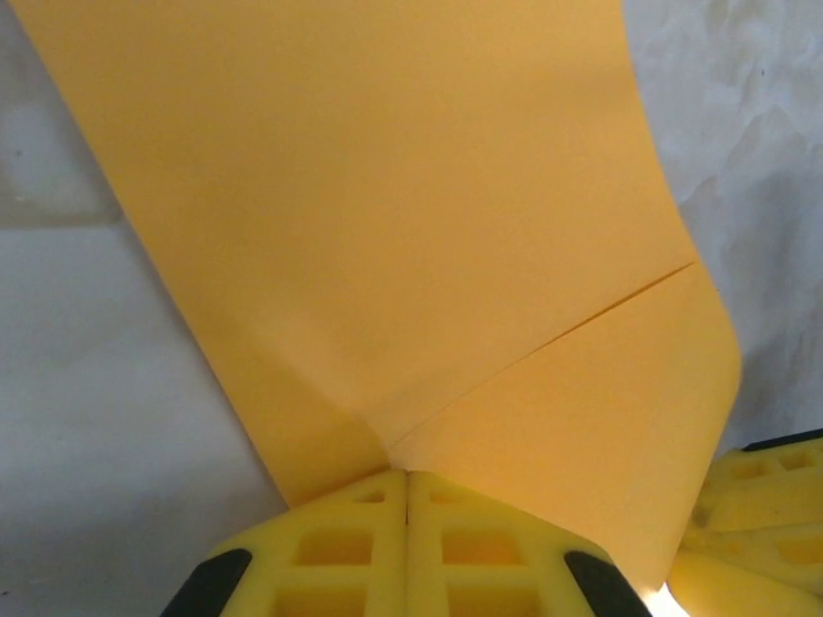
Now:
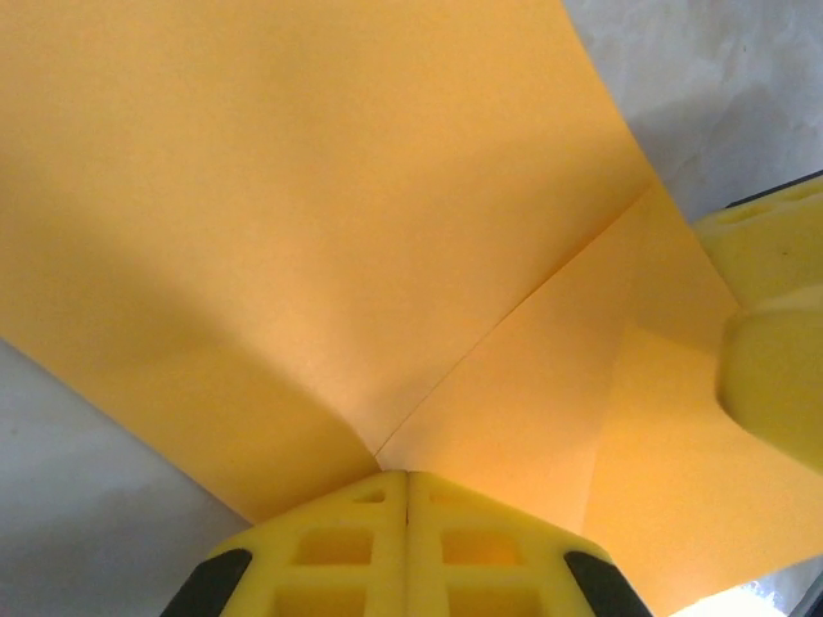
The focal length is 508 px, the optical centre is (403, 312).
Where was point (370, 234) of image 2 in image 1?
[395, 253]
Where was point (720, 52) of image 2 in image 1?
[739, 76]
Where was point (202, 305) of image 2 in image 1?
[233, 319]
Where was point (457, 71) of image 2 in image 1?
[481, 96]
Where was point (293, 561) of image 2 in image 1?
on the gripper
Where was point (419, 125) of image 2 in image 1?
[444, 148]
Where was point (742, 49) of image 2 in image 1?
[760, 73]
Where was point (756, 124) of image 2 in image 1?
[774, 146]
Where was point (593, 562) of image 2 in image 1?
on the gripper
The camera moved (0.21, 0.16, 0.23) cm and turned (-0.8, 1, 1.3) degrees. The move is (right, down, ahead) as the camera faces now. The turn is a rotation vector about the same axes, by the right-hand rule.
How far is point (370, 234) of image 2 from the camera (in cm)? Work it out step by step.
Match in image 1: (395, 253)
Lens distortion: small
Corrected for the turn = (395, 253) rotated by (0.8, -1, -1.3) degrees = (385, 246)
Disparity in x = 385 - 370 = 15 px
Pixels from centre = 385 - 403 = -18 px
Depth = (focal length · move right - pixels from centre · move ahead) / disparity = (508 · 0.21 - (-18) · 0.23) / 15 = (106.68 - (-4.14)) / 15 = 110.82 / 15 = 7.4 cm
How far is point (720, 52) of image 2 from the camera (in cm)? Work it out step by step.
Match in image 1: (739, 76)
Lens distortion: small
Corrected for the turn = (739, 76) rotated by (0.8, -1, -1.3) degrees = (723, 63)
Disparity in y = 63 - 52 = 11 px
Pixels from centre = 63 - 312 = -249 px
Depth = (focal length · move down - pixels from centre · move ahead) / disparity = (508 · 0.16 - (-249) · 0.23) / 11 = (81.28 - (-57.27)) / 11 = 138.55 / 11 = 12.6 cm
